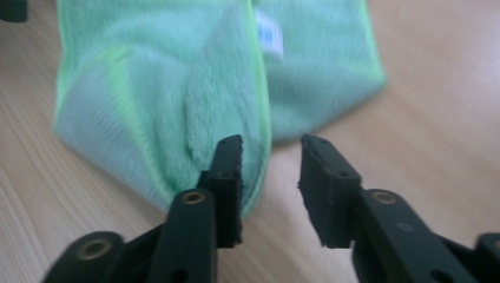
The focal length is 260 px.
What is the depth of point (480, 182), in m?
0.147
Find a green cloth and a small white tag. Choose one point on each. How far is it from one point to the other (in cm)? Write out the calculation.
Green cloth: pixel (164, 85), depth ≈ 17.9 cm
Small white tag: pixel (268, 26), depth ≈ 19.2 cm
Offset in the image plane ≈ 8.7 cm
Depth offset = 19.2 - 17.9 = 1.3 cm
Distance = sqrt(offset in the image plane^2 + depth offset^2) = sqrt(8.7^2 + 1.3^2) = 8.8 cm
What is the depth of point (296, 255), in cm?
13.9
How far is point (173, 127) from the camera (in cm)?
16.5
